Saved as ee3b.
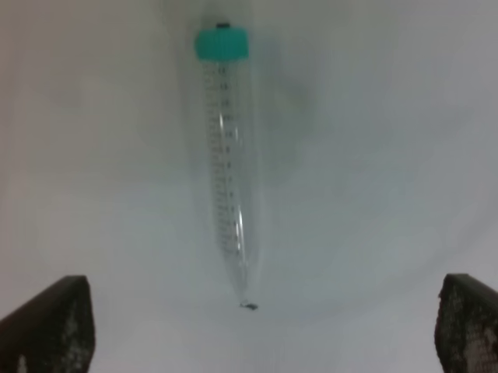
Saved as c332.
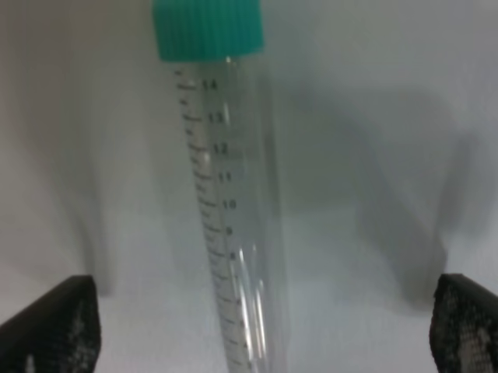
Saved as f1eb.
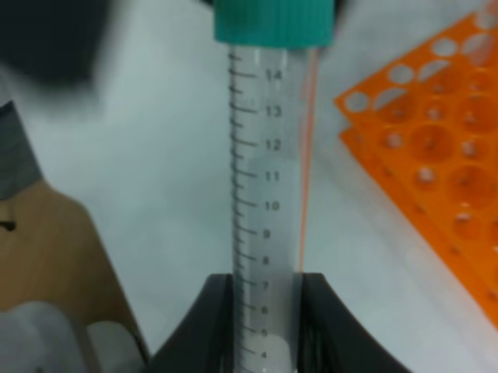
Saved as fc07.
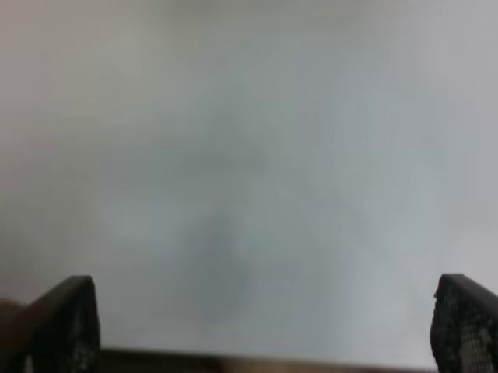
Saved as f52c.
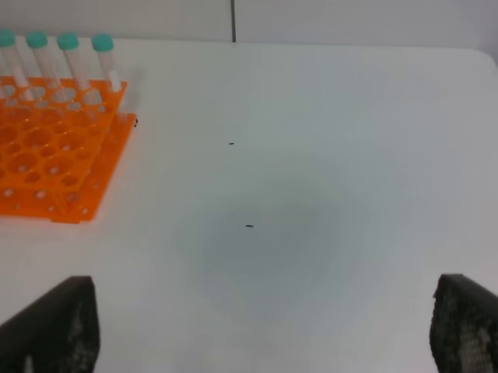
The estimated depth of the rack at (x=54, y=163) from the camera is 46.2 centimetres.
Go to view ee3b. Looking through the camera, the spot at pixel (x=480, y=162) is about 20.8 centimetres away.
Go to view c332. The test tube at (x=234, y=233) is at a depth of 12.0 centimetres.
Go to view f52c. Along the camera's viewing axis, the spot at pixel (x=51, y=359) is 9.6 centimetres out.
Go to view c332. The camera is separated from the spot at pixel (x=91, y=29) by 10.2 centimetres.
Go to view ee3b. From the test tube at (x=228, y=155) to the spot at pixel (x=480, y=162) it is 10.9 centimetres.
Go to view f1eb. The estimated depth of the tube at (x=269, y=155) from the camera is 9.4 centimetres.
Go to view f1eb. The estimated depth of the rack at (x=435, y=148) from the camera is 31.0 centimetres.
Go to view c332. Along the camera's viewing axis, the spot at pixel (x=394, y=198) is 11.7 centimetres out.
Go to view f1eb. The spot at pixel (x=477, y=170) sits 29.4 centimetres from the camera.
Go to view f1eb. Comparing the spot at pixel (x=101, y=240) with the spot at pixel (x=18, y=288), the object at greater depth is the spot at pixel (x=18, y=288).
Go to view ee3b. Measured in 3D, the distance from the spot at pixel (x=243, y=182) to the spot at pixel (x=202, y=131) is 2.8 centimetres.
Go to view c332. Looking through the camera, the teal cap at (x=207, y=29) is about 9.5 centimetres away.
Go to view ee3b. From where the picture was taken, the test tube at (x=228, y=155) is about 20.5 centimetres away.
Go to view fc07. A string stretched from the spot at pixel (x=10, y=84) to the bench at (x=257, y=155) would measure 16.5 centimetres.
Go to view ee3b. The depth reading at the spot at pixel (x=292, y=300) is 21.9 centimetres.
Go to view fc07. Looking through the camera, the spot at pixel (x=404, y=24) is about 30.0 centimetres away.
